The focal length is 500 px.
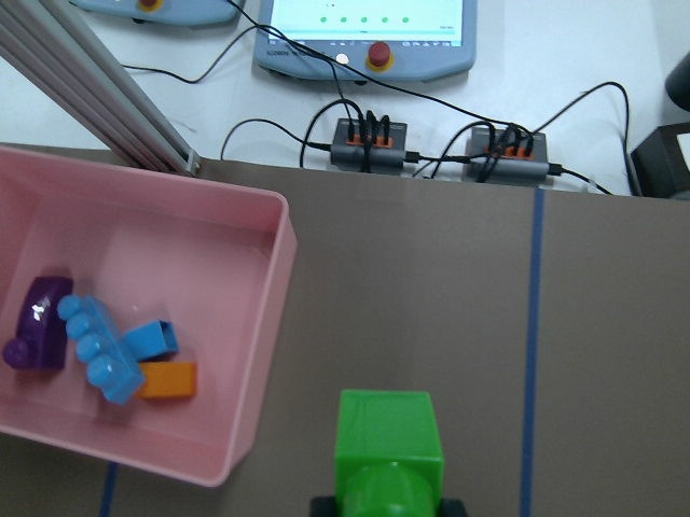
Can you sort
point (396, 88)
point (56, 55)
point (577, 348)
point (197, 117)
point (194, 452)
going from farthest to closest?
point (197, 117)
point (396, 88)
point (577, 348)
point (194, 452)
point (56, 55)

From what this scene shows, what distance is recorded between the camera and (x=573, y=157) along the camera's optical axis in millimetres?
638

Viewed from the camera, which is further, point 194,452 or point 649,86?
point 649,86

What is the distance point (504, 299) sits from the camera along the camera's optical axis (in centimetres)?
49.9

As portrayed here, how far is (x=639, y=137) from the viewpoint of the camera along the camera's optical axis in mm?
637

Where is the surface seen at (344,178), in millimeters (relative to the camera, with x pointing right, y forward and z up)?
(-2, 545, 86)

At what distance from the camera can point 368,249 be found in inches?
20.61

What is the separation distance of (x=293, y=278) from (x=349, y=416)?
0.368 meters

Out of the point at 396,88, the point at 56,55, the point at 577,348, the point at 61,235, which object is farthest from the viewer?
the point at 396,88

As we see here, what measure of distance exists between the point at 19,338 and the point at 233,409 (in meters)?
0.218

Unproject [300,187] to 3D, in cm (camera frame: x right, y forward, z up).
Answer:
(-5.0, 54.6, 7.6)

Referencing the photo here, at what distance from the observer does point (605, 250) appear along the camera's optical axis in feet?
1.650

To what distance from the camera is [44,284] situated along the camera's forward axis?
1.687ft

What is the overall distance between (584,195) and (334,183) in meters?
0.263

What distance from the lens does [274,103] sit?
698 millimetres

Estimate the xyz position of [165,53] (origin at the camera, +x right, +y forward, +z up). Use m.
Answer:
(-0.266, 0.734, 0.300)

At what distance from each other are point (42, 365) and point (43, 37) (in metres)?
0.317

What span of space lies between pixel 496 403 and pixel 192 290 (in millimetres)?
327

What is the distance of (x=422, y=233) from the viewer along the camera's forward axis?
1.717ft

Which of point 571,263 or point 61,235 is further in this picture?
point 61,235

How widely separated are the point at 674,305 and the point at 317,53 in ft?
1.689

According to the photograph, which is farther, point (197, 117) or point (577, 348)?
point (197, 117)

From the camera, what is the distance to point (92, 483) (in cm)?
48.7
